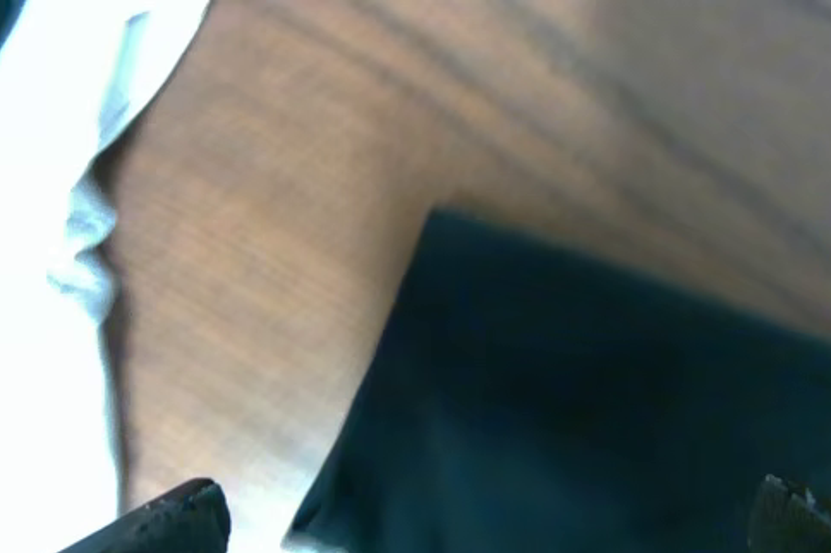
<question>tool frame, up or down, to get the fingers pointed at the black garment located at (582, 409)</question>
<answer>Down</answer>
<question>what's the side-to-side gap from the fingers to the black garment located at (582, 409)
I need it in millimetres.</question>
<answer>28 millimetres to the right</answer>
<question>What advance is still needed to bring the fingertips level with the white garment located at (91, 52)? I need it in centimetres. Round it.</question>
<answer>10 centimetres</answer>
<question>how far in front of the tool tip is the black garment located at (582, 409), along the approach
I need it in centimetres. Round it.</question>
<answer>6 centimetres</answer>
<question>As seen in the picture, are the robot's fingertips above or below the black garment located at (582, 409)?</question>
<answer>Below</answer>
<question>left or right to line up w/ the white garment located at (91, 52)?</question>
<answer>Left</answer>
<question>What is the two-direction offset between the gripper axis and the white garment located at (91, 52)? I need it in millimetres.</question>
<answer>109 millimetres to the left / 69 millimetres up</answer>
